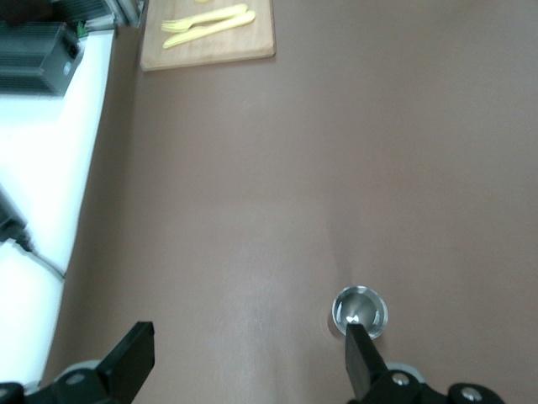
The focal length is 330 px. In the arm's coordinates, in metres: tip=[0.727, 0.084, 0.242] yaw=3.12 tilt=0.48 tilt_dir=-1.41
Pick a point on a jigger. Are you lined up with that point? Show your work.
Jigger: at (360, 310)
Spot straight below the gripper: (284, 332)
Gap right in the picture ≈ 0.092 m
Gap up in the picture ≈ 0.024 m
Picture right, in the arm's axes = (cos(yaw), sin(yaw)) = (cos(3.12), sin(3.12)) = (-1.000, 0.022)
Picture up, in the arm's axes = (-sin(yaw), cos(yaw)) = (-0.022, -1.000)
Move = gap right * picture right + gap up * picture up = 0.092 * (-1.000, 0.022) + 0.024 * (-0.022, -1.000) = (-0.093, -0.022) m
New position = tip + move = (0.727, 0.084) + (-0.093, -0.022) = (0.634, 0.062) m
Distance to move = sqrt((-0.093)^2 + (-0.022)^2) = 0.096 m
Lined up (within 0.02 m)? 0.096 >= 0.02, so no
